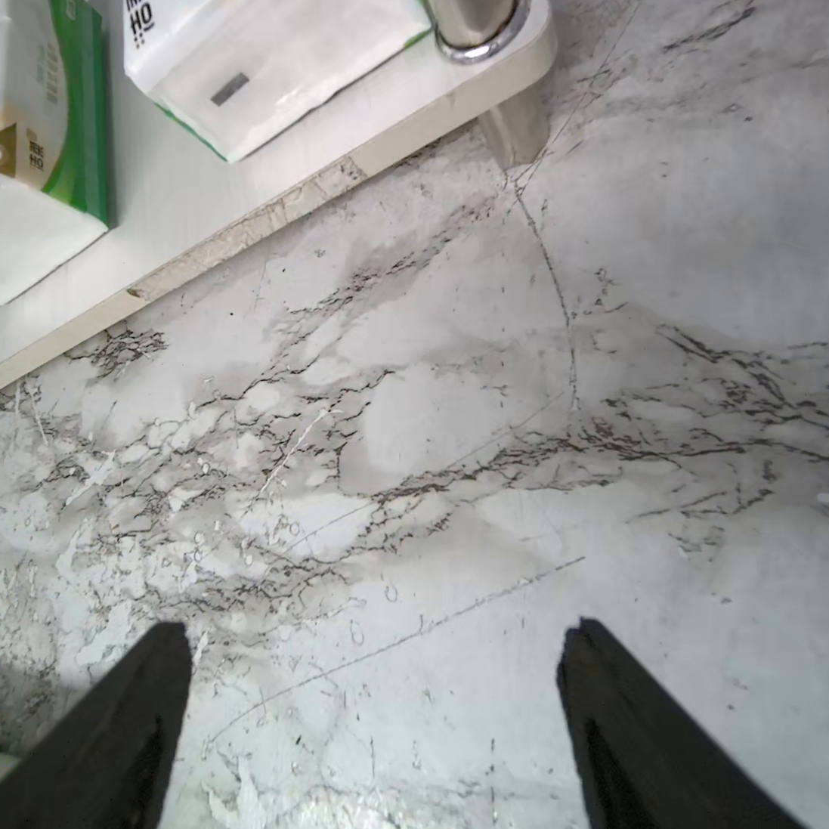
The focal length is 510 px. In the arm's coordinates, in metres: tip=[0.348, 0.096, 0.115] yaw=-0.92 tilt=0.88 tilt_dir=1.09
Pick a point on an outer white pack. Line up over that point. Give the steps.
Outer white pack: pixel (264, 13)
Going straight down, the gripper lands at: (509, 601)
Offset right in the image ≈ -0.035 m
Offset up in the image ≈ 0.161 m
Image right, in the arm's axes = (cos(yaw), sin(yaw)) = (cos(-0.92), sin(-0.92)) = (0.606, -0.796)
Image up, in the arm's axes = (-sin(yaw), cos(yaw)) = (0.796, 0.606)
Move = offset right × image right + offset up × image up = -0.035 × (0.606, -0.796) + 0.161 × (0.796, 0.606) = (0.107, 0.125) m
Target = tip + move = (0.348, 0.096) + (0.107, 0.125) = (0.455, 0.221) m
Distance to move = √(0.107² + 0.125²) = 0.165 m
Lined up before the move (within 0.02 m)? 0.165 ≥ 0.02, so no
